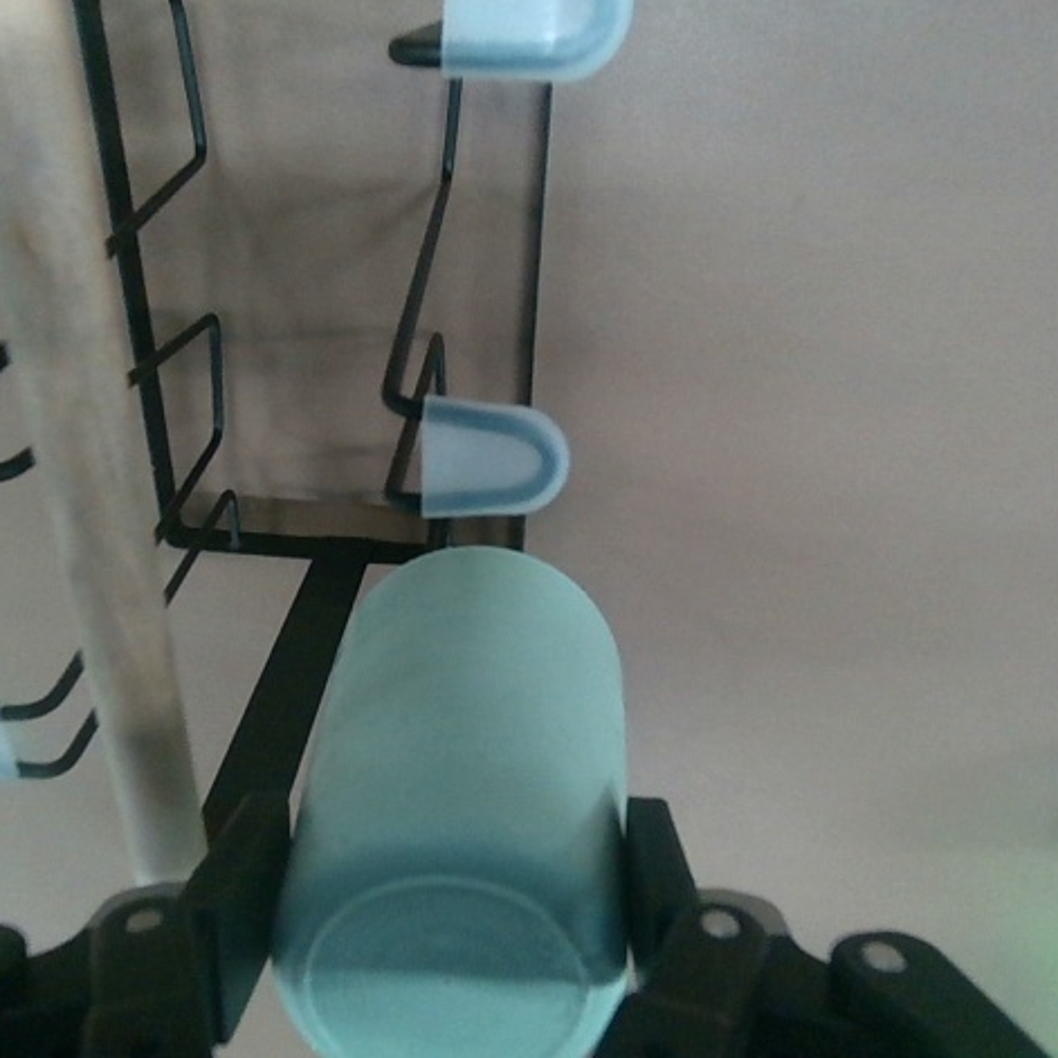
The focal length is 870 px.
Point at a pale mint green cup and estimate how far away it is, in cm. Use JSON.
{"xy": [452, 910], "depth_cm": 12.0}
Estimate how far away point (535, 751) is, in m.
0.138
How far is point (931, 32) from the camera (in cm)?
24.0
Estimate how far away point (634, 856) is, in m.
0.134
